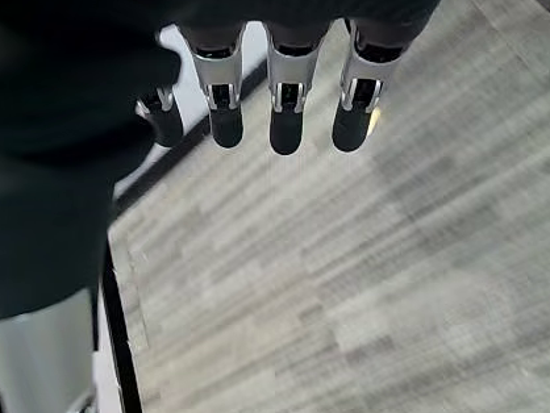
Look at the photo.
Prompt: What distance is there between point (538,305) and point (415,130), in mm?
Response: 329 mm

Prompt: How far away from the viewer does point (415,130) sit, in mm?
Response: 733 mm

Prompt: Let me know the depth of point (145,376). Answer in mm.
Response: 980 mm

